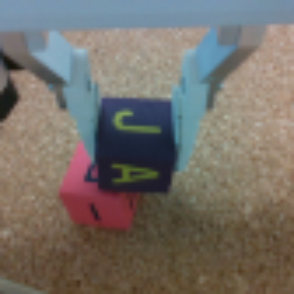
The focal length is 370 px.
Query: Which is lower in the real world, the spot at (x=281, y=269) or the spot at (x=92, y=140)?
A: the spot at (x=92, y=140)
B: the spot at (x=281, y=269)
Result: B: the spot at (x=281, y=269)
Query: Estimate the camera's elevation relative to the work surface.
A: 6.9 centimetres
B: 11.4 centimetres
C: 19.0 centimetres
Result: C: 19.0 centimetres
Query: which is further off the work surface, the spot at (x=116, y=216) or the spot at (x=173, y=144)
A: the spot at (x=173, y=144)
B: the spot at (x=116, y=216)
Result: A: the spot at (x=173, y=144)
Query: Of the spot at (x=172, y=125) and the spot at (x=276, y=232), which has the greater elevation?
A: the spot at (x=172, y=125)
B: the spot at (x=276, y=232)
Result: A: the spot at (x=172, y=125)
